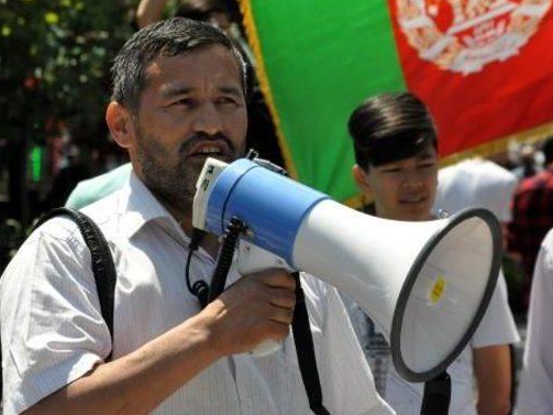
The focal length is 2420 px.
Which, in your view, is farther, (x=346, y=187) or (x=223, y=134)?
(x=346, y=187)

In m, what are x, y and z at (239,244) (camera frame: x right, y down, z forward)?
(-0.06, 0.06, 3.83)

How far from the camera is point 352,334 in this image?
4381 mm

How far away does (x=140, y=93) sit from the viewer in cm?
419

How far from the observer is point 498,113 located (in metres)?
7.56

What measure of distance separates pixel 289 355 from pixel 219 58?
1.73ft

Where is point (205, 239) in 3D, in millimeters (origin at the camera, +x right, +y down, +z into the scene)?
(-123, 55, 4173)

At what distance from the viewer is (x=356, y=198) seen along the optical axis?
7.26 meters

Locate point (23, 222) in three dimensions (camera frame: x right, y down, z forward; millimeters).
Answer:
(-1806, 110, 17249)

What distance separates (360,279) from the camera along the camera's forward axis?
142 inches

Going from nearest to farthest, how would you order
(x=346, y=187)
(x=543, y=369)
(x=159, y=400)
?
(x=159, y=400) → (x=543, y=369) → (x=346, y=187)

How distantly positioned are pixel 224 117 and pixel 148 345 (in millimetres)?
552

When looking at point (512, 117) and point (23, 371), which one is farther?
point (512, 117)

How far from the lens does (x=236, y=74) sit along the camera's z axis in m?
4.21

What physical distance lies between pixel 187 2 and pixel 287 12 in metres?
0.33

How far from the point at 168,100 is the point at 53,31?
11946mm

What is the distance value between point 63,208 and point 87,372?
386 millimetres

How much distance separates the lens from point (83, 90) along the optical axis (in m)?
15.7

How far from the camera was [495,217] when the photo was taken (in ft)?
12.2

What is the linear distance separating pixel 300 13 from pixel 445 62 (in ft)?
1.60

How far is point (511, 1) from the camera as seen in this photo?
7401 millimetres

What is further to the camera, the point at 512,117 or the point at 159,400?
the point at 512,117

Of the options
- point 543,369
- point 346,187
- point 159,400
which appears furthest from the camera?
point 346,187
